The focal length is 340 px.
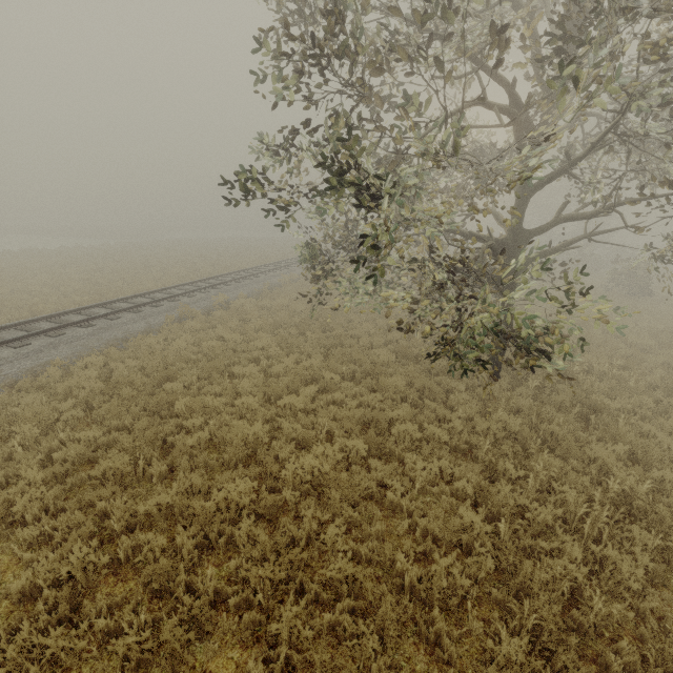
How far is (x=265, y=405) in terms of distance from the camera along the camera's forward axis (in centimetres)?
895

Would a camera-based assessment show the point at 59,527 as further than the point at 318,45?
Yes

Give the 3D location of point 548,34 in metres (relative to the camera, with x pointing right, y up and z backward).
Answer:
(3.38, 4.83, -5.37)

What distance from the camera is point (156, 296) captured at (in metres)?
16.9

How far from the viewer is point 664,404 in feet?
33.2

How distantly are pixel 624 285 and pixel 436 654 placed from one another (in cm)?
2847

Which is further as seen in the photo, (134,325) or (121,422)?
(134,325)

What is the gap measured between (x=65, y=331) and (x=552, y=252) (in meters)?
16.3

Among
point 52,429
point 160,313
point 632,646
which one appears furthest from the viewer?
point 160,313

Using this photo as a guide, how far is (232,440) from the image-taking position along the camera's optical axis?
7047 mm

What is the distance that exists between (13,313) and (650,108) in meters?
21.2

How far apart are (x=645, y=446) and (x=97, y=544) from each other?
10.9 metres

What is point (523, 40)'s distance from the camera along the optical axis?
5.84 meters

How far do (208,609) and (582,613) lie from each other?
4939mm

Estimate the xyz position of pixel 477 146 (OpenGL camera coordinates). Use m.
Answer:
(5.03, 6.75, -11.96)

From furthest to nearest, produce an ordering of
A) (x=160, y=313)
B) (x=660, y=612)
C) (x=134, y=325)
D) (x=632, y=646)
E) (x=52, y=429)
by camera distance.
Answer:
(x=160, y=313), (x=134, y=325), (x=52, y=429), (x=660, y=612), (x=632, y=646)

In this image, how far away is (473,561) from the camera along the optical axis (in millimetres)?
4910

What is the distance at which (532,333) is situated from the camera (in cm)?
636

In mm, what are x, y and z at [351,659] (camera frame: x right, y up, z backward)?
(183, -3881, -4039)

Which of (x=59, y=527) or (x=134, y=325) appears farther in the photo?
(x=134, y=325)

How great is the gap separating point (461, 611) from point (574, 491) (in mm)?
2957

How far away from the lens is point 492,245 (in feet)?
28.9
